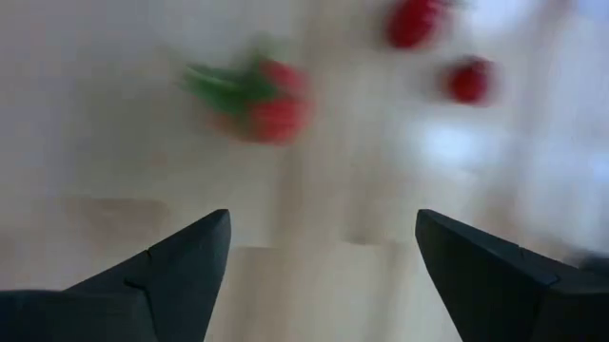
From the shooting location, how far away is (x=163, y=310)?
0.204 feet

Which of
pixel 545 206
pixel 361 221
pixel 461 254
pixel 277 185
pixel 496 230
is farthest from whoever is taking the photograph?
pixel 545 206

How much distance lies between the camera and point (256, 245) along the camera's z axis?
0.141m

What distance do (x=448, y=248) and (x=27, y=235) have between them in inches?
5.49

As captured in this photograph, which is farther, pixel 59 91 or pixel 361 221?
pixel 361 221

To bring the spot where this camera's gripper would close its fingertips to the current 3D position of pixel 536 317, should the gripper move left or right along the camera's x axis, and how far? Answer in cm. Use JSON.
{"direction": "right", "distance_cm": 3.6}

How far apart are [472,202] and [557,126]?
0.093 m

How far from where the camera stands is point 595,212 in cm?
27.4

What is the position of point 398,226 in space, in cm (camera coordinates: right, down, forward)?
(5.4, 3.1, 17.6)

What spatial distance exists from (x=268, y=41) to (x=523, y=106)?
0.579 ft

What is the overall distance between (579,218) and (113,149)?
0.346 metres

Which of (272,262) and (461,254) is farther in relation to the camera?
(272,262)

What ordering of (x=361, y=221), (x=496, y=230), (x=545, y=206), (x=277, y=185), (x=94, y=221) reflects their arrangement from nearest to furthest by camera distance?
(x=94, y=221), (x=277, y=185), (x=361, y=221), (x=496, y=230), (x=545, y=206)

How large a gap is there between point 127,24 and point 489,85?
0.567 feet

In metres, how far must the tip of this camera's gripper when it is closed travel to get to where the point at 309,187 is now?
0.039

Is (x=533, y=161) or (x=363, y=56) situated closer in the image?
(x=363, y=56)

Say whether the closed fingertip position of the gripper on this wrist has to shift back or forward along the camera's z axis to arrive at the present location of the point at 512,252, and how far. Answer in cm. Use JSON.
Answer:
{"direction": "back", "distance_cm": 3.6}

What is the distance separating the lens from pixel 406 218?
0.178 metres

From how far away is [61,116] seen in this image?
0.103m

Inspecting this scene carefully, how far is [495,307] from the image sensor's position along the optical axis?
0.236 ft

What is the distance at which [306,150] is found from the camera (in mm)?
142

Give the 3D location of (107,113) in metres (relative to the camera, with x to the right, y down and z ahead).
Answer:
(-0.069, -0.020, 0.108)

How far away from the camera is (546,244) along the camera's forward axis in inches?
9.75

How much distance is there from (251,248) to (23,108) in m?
0.096

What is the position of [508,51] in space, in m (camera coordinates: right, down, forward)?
(0.125, -0.073, 0.187)

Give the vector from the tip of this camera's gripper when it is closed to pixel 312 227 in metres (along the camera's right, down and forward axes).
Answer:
(-0.006, 0.009, 0.042)

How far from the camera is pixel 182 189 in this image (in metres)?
0.123
